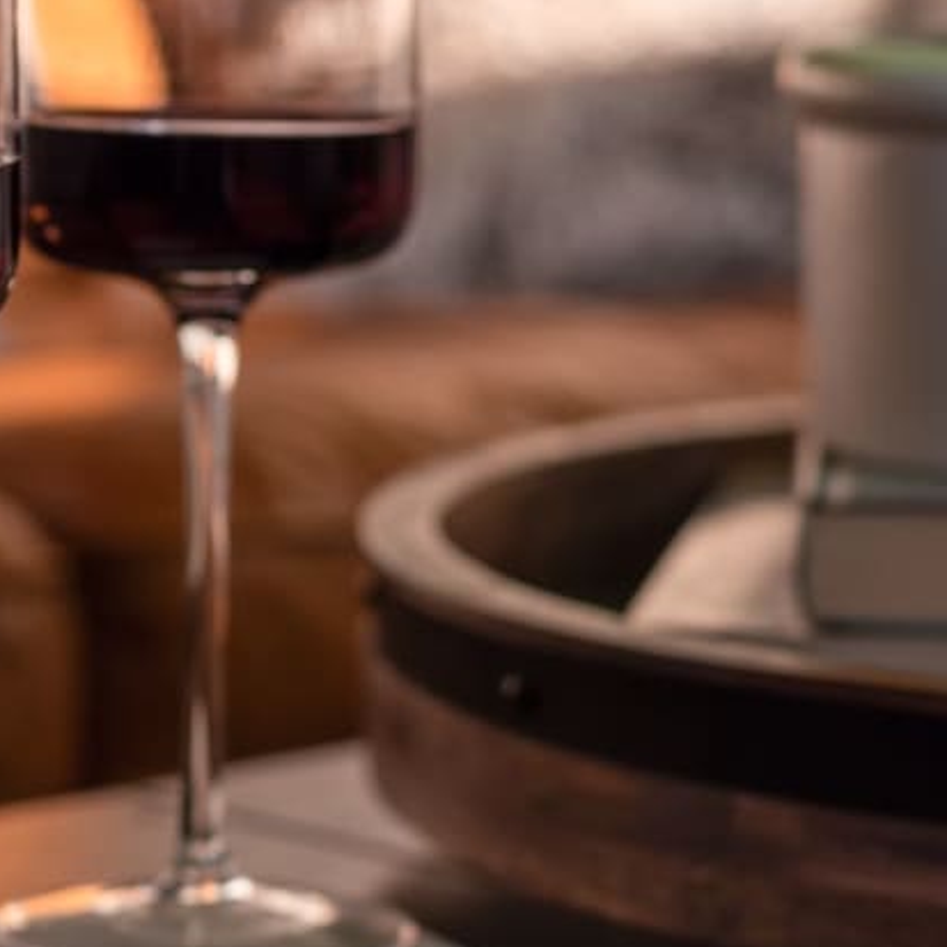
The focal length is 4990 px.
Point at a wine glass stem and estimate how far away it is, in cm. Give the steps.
Pixel: (207, 592)
Edge pixels: (198, 886), (212, 317)
Apparent size = √((212 - 198)² + (886 - 317)²) = 569 px
Actual size ≈ 11.0 cm
Distance = focal length × actual size / apparent size = 4990 × 11.0 / 569 = 96.5 cm
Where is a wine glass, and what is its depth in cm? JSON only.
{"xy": [212, 205], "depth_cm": 95.5}
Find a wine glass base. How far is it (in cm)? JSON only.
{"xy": [207, 938], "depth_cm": 94.1}
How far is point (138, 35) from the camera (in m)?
0.979
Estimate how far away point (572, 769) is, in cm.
93.5
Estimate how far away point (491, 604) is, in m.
0.960
